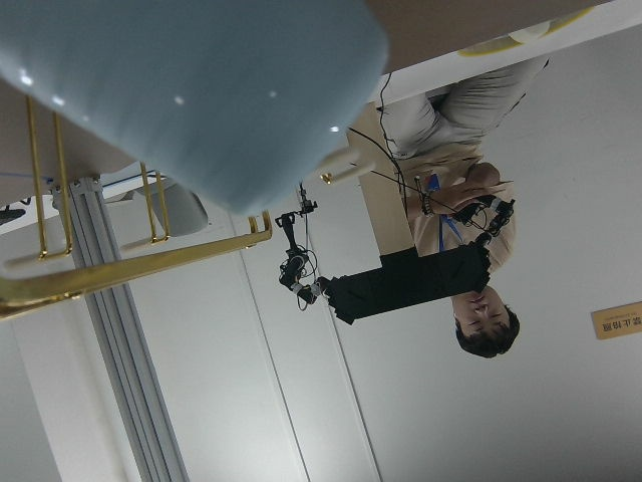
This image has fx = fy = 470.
In camera coordinates, the spot at 583,217 has a depth of 2.33 meters.
The scene depth at the spot at 591,129 is 2.29 meters.
In this image, the depth of the spot at 587,246 is roughly 2.34 meters.
Measured from the camera, the spot at 437,148 is 1.60 meters away.
The estimated depth of the spot at 598,154 from the camera is 2.29 meters.
Subtracting the depth of the spot at 419,105 from that of the spot at 577,348 gives 0.96 meters.
The spot at 591,129 and the spot at 437,148 are 1.18 meters apart.
